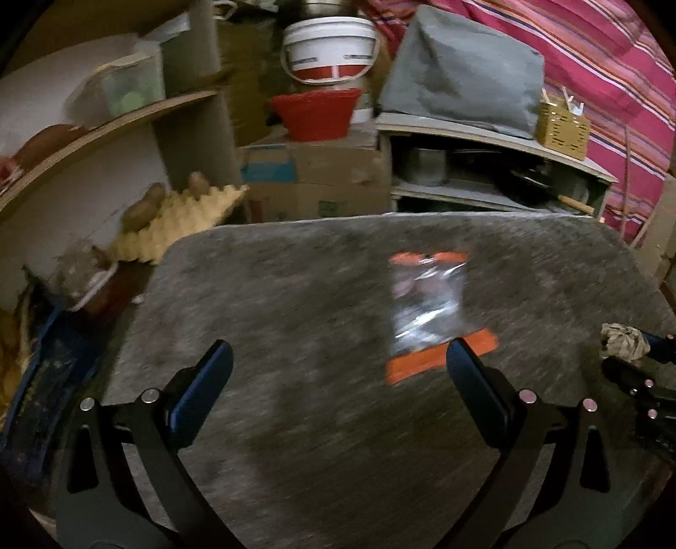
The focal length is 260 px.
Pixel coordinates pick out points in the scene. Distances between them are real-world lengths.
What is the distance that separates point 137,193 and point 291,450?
28.28 inches

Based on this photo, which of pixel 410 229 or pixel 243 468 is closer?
pixel 243 468

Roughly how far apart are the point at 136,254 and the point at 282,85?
26.82 inches

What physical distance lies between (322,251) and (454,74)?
65.5cm

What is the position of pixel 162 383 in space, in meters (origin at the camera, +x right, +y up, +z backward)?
(-0.142, -0.093, -0.163)

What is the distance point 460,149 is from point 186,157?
79.2 centimetres

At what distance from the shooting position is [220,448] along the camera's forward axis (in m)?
0.131

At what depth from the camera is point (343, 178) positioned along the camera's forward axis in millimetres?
552

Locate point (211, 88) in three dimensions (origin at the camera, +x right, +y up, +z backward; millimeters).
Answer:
(-279, 404, -427)

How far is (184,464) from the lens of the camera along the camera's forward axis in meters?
0.117

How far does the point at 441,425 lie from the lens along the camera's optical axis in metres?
0.138

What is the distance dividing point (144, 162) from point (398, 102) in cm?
77.3

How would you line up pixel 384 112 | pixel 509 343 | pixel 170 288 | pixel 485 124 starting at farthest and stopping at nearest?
pixel 384 112
pixel 485 124
pixel 170 288
pixel 509 343

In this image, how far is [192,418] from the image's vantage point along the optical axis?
0.067 m

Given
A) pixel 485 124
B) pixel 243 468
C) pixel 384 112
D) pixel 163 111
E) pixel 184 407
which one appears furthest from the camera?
pixel 384 112

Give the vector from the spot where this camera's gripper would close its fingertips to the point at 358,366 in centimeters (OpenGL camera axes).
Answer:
(1.5, -3.3, -4.5)

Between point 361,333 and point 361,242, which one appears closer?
point 361,333

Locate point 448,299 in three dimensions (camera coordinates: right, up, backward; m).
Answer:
(0.096, -0.025, -0.210)

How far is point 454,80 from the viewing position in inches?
20.52

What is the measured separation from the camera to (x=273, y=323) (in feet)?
0.678

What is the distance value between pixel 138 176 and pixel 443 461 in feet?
2.660

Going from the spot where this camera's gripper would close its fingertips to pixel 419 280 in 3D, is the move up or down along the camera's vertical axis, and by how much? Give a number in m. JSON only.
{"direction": "up", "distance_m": 0.025}

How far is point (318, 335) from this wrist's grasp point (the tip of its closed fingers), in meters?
0.069

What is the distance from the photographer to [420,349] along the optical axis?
0.591 ft

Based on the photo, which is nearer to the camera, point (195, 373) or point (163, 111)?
point (195, 373)

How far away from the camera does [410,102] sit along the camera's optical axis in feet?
2.194

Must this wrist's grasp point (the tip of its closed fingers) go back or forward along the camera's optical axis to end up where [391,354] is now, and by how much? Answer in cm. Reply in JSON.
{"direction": "forward", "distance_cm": 5.0}
